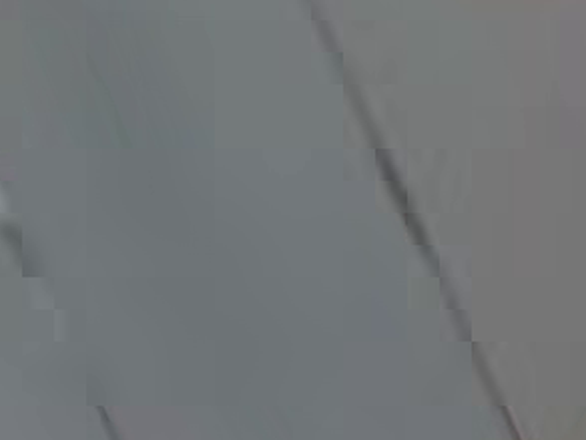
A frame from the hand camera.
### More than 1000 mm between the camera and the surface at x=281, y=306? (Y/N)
N

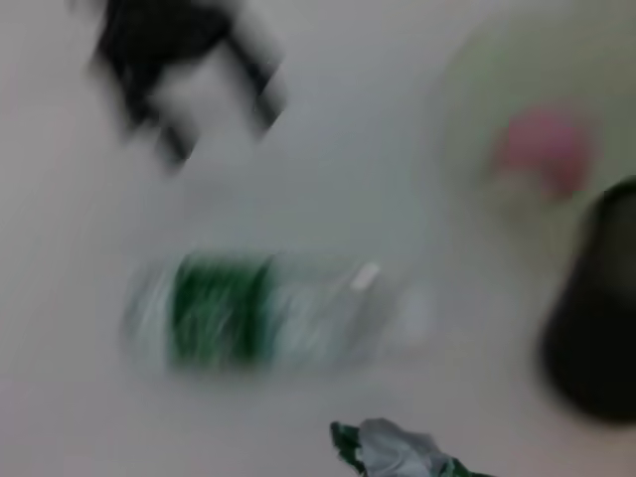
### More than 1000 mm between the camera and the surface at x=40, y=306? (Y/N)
N

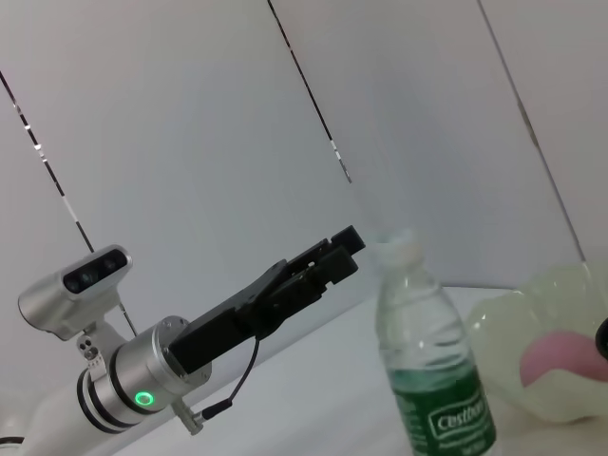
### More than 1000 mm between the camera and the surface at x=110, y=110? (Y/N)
N

